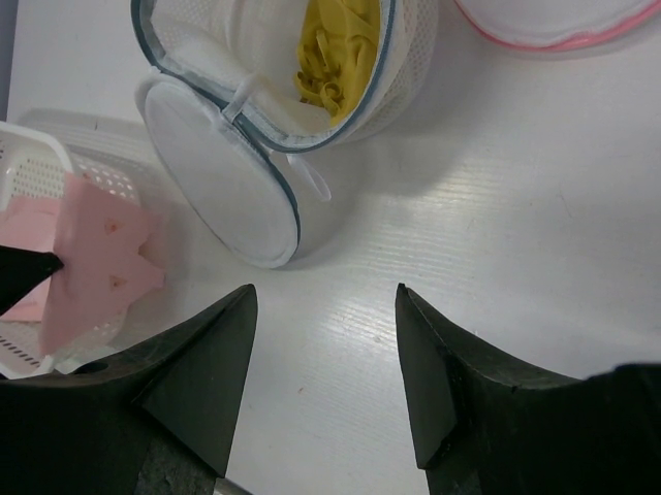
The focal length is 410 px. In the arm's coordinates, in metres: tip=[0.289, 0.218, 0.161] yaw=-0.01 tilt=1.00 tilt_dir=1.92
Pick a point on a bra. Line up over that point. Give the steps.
Bra: at (337, 46)
Where the gripper would land: (439, 278)
Error right in the image: about -0.060 m
Error up in the image: about 0.161 m
Image right, in the arm's axes = (cos(yaw), sin(yaw)) = (cos(-0.01), sin(-0.01)) = (1.000, -0.010)
Image up, in the arm's axes = (-sin(yaw), cos(yaw)) = (0.010, 1.000)
Move = error right * image right + error up * image up = -0.060 * (1.000, -0.010) + 0.161 * (0.010, 1.000) = (-0.058, 0.162) m
Goal = tip + move = (0.289, 0.218) + (-0.058, 0.162) = (0.231, 0.380) m
Distance to move = sqrt((-0.058)^2 + 0.162^2) = 0.172 m
Lined up already (within 0.02 m)? 0.172 >= 0.02, so no
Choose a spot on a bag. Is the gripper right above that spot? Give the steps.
Bag: at (222, 175)
Where the gripper would land: (439, 278)
Error right in the image: about -0.132 m
Error up in the image: about 0.072 m
Image right, in the arm's axes = (cos(yaw), sin(yaw)) = (cos(-0.01), sin(-0.01)) = (1.000, -0.010)
Image up, in the arm's axes = (-sin(yaw), cos(yaw)) = (0.010, 1.000)
Move = error right * image right + error up * image up = -0.132 * (1.000, -0.010) + 0.072 * (0.010, 1.000) = (-0.131, 0.073) m
Goal = tip + move = (0.289, 0.218) + (-0.131, 0.073) = (0.158, 0.291) m
Distance to move = sqrt((-0.131)^2 + 0.073^2) = 0.150 m
Lined up (within 0.02 m)? 0.150 >= 0.02, so no
